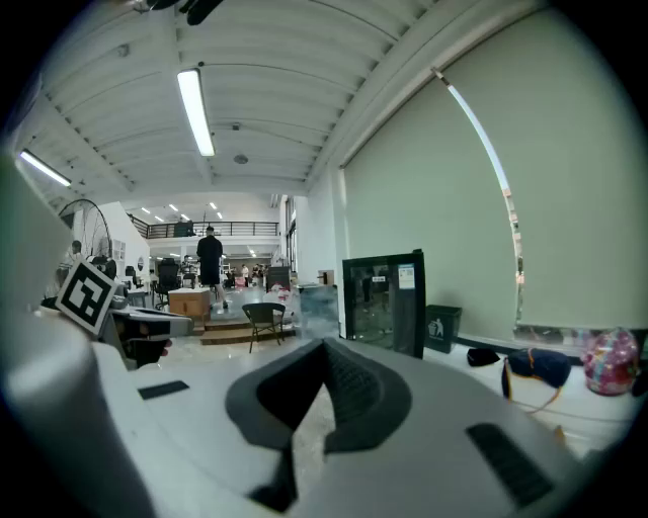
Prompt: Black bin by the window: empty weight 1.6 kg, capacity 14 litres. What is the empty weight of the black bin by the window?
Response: The black bin weighs 1.6 kg when empty.

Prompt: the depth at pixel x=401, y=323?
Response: About 61 cm from the camera.

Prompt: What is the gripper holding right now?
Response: Nothing, it is empty.

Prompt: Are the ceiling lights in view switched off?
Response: No, the ceiling lights are on.

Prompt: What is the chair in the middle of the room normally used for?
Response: It is normally used for sitting on.

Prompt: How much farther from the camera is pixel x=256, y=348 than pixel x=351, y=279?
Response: About 103 cm further away.

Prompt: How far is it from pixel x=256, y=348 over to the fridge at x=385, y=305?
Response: Roughly 190 cm.

